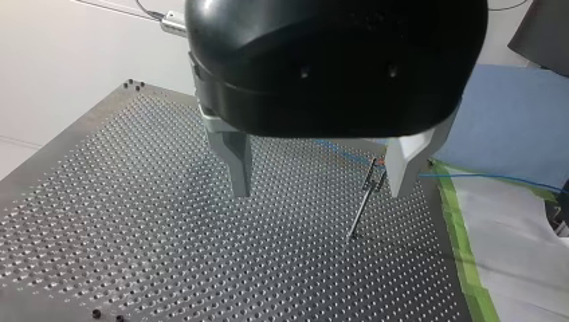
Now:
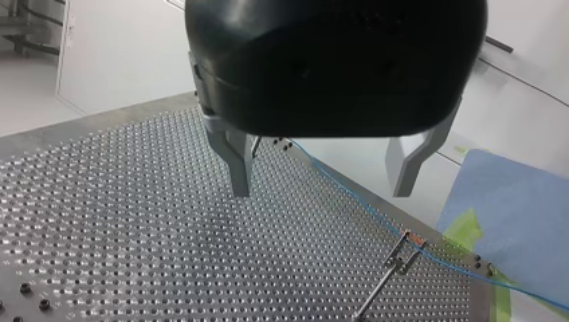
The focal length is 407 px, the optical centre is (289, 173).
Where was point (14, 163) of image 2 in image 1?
[11, 214]
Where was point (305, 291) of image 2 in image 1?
[305, 231]
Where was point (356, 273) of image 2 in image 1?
[335, 201]
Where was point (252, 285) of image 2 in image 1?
[265, 241]
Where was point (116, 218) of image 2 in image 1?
[129, 229]
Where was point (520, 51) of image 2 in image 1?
out of view
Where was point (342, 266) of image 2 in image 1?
[323, 200]
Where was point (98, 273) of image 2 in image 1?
[144, 279]
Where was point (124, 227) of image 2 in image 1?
[140, 234]
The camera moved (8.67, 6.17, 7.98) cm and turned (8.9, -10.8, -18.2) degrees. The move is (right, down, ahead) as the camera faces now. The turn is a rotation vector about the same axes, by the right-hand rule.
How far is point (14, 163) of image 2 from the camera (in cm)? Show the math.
Match in image 1: (11, 214)
Lens distortion: small
Corrected for the turn = (11, 214) rotated by (-8.9, 10.8, 18.2) degrees = (100, 200)
Disparity in x = 100 - 14 = 86 px
Pixels from centre = 100 - 289 = -189 px
Depth = (focal length · move right - pixels from centre · move ahead) / disparity = (407 · 8.67 - (-189) · 7.98) / 86 = (3528.69 - (-1508.22)) / 86 = 5036.91 / 86 = 58.6 cm
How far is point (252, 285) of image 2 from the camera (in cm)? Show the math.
Match in image 1: (265, 241)
Lens distortion: small
Corrected for the turn = (265, 241) rotated by (-8.9, 10.8, 18.2) degrees = (310, 308)
Disparity in x = 310 - 252 = 58 px
Pixels from centre = 310 - 289 = 21 px
Depth = (focal length · move right - pixels from centre · move ahead) / disparity = (407 · 8.67 - 21 · 7.98) / 58 = (3528.69 - 167.58) / 58 = 3361.11 / 58 = 58.0 cm
